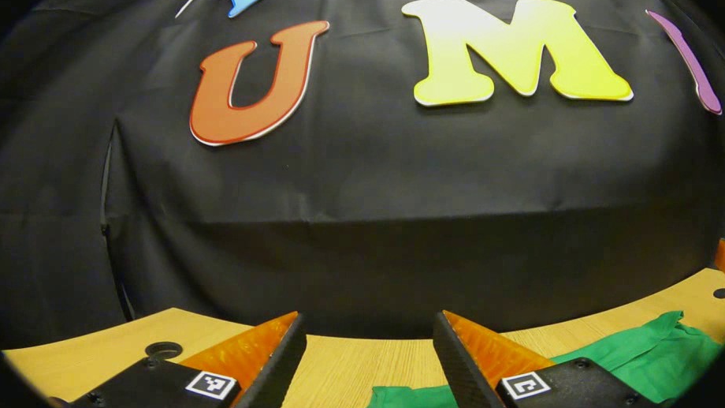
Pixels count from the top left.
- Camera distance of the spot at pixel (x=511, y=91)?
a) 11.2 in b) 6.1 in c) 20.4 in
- a
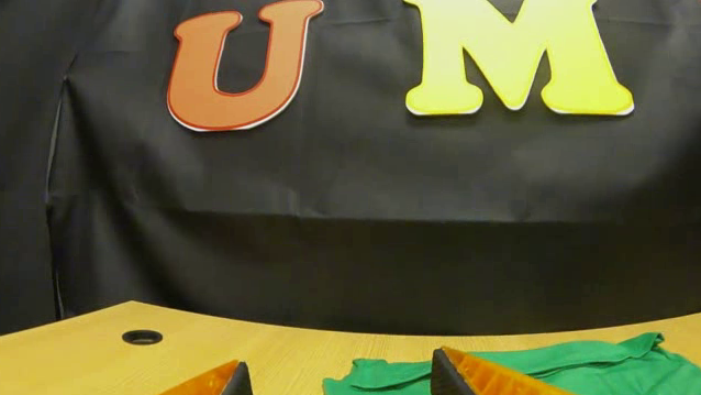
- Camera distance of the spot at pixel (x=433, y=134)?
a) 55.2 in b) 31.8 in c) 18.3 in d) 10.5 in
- c
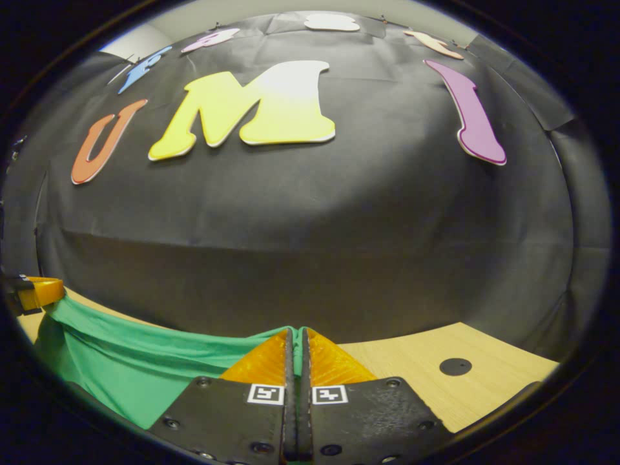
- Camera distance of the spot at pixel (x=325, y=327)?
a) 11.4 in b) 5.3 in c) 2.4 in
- a
